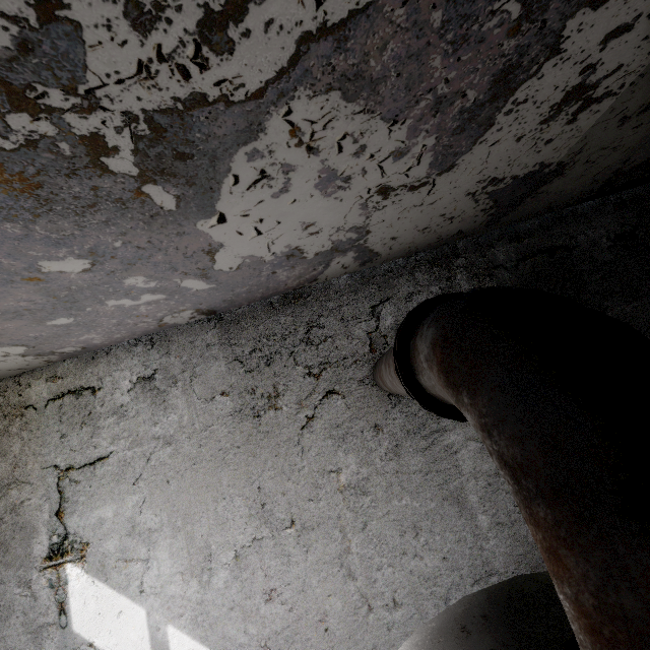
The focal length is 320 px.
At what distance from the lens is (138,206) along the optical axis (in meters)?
2.50

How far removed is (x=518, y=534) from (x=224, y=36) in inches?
240

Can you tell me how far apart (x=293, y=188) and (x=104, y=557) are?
5.94m

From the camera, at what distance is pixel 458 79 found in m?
2.19

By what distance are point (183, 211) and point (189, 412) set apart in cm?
354

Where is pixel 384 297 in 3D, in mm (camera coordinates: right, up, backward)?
(960, 452, -5254)

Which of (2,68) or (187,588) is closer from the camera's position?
(2,68)

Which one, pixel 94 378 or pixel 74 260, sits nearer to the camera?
pixel 74 260

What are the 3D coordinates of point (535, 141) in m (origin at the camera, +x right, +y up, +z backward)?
(2.06, 1.79, -3.17)

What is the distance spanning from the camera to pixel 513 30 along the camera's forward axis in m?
1.96

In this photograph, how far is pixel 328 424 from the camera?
4.97 metres

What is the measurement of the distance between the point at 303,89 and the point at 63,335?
4.60 metres

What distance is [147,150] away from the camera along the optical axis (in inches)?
80.4

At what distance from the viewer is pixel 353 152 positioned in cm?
259

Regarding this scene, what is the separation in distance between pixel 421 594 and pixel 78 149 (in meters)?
6.05

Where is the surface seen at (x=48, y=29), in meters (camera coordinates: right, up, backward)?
(-1.15, 1.23, -1.35)

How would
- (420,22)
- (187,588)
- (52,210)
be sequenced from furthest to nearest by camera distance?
(187,588)
(52,210)
(420,22)

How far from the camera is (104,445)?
5.19 meters

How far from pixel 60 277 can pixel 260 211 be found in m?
2.04

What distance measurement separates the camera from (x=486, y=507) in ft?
15.1

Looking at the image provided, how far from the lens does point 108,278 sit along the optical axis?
11.1ft

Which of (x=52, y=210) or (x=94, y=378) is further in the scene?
(x=94, y=378)

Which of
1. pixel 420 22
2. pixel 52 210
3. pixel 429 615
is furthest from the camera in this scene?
pixel 429 615
